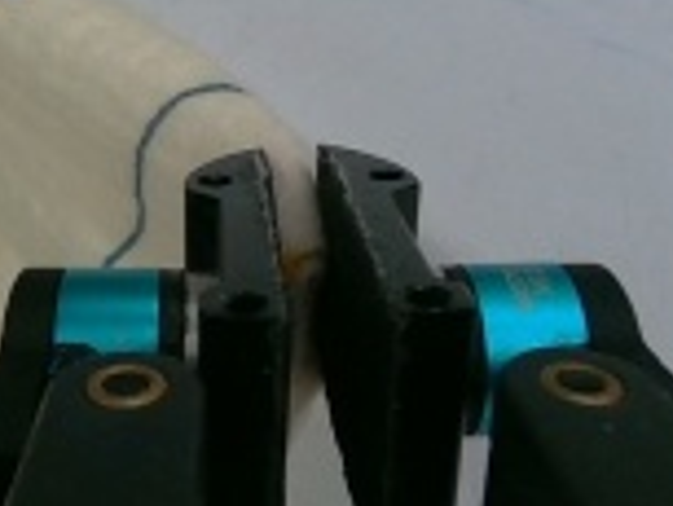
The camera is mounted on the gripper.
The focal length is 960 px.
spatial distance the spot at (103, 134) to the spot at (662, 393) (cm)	9
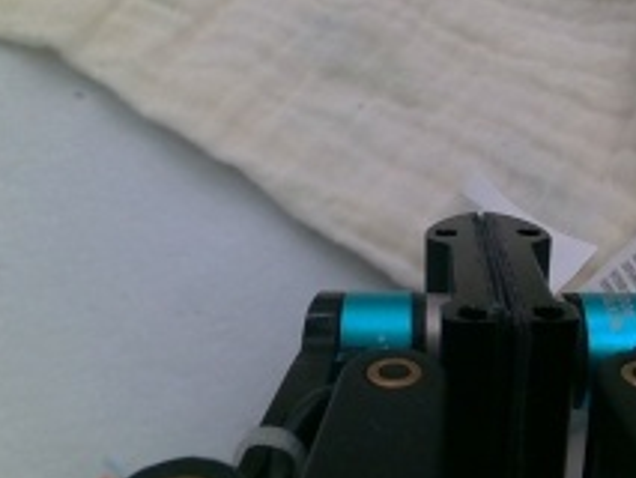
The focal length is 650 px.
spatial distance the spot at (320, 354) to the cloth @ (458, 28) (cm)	10
